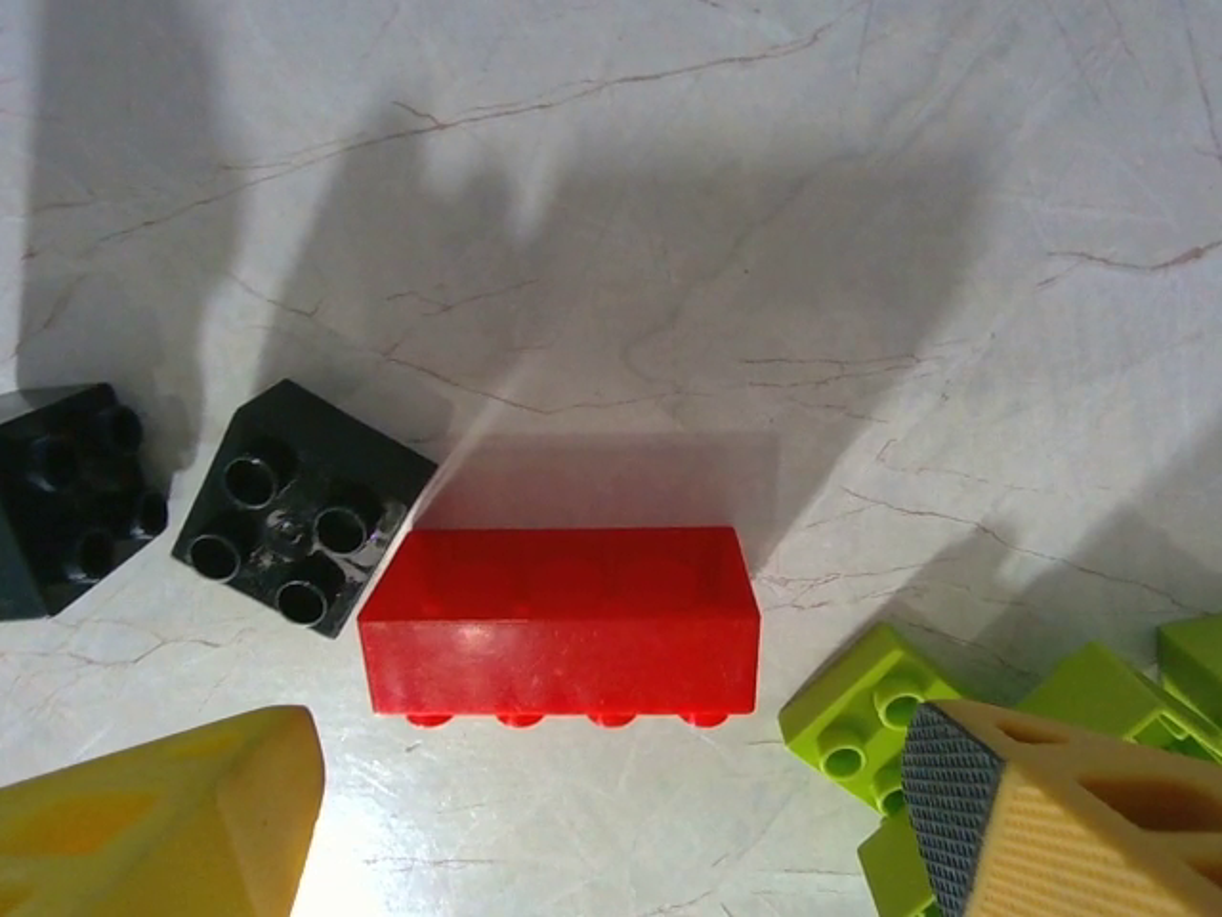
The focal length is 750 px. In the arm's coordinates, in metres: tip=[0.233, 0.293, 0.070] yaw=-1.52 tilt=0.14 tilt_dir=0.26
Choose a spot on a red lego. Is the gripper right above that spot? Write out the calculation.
Red lego: pixel (558, 619)
Where the gripper would land: (617, 631)
Gap right in the image ~ -0.009 m
Gap up in the image ~ 0.002 m
Image right, in the arm's axes = (cos(yaw), sin(yaw)) = (cos(-1.52), sin(-1.52)) = (0.051, -0.999)
Image up, in the arm's axes = (-sin(yaw), cos(yaw)) = (0.999, 0.051)
Move = gap right * image right + gap up * image up = -0.009 * (0.051, -0.999) + 0.002 * (0.999, 0.051) = (0.002, 0.009) m
New position = tip + move = (0.233, 0.293) + (0.002, 0.009) = (0.235, 0.302) m
Distance to move = sqrt(0.002**2 + 0.009**2) = 0.009 m
Lined up (within 0.02 m)? 0.009 < 0.02, so yes
